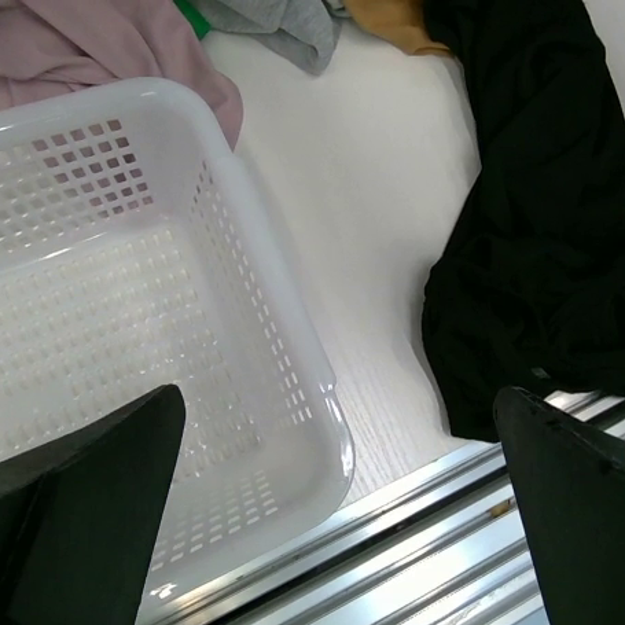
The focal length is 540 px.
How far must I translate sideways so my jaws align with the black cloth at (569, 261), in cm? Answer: 16.5 centimetres to the right
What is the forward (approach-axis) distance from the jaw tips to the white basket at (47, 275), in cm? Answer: Approx. 18.5 centimetres
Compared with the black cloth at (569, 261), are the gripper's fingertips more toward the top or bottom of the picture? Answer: Bottom
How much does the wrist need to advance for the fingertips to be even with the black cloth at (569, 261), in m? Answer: Approx. 0.221 metres
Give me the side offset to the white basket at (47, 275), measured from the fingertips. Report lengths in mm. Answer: 208 millimetres to the left
